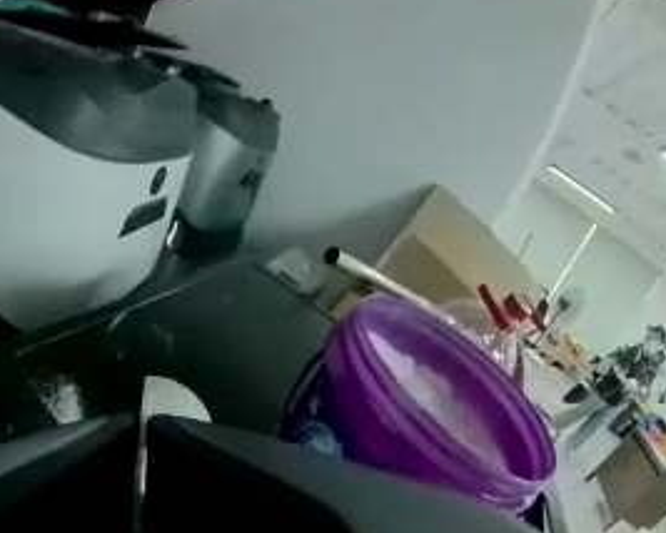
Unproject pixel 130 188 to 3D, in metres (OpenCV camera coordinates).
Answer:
(-0.274, -0.111, 0.469)

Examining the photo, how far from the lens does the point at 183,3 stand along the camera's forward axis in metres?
1.384

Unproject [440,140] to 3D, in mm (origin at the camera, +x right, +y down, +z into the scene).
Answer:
(404, -436, 1421)

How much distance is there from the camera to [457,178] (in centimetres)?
145.0

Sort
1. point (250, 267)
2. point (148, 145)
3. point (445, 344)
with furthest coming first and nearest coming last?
point (250, 267), point (148, 145), point (445, 344)

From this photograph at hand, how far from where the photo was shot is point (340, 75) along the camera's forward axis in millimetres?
1399

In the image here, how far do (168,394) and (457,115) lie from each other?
1.477 metres

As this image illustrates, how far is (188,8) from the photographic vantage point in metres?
1.389

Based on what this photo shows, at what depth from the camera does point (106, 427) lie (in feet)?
0.285

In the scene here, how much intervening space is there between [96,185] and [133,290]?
0.336 meters

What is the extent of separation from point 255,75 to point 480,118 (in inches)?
33.88

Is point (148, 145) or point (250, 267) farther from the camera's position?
point (250, 267)

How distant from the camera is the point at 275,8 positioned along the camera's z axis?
1.345 meters

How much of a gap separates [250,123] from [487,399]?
3.136ft

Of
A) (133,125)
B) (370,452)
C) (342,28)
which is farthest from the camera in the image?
(342,28)

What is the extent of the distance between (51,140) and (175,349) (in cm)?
27.5

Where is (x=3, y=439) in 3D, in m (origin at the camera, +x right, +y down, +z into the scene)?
(-0.196, 0.124, 0.170)

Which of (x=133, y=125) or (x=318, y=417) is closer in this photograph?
(x=318, y=417)

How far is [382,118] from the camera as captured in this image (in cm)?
142.6

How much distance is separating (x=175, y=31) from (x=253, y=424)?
1.730 m

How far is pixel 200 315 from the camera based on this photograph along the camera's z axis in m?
0.431

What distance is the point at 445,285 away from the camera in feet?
4.494

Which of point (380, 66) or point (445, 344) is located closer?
point (445, 344)
